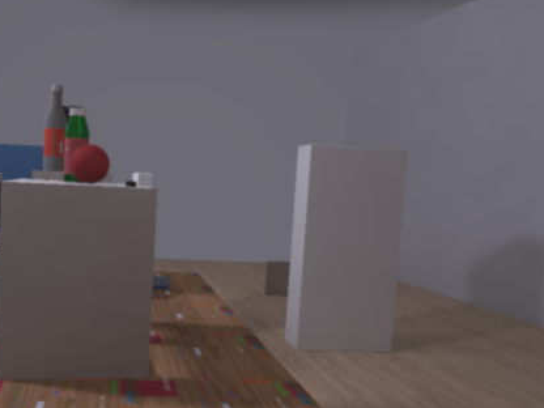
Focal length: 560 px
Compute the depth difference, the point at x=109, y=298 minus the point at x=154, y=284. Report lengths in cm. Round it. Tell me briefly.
About -70 centimeters.
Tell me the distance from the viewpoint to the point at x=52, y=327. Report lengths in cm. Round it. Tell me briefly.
75 centimeters, roughly.
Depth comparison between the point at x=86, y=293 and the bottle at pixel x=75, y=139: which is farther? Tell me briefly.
The bottle at pixel x=75, y=139, I'd say.
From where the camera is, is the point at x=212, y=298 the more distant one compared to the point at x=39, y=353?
yes
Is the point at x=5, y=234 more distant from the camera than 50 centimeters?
yes
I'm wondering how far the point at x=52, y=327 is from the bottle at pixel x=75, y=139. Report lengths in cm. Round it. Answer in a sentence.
It's about 35 centimeters.
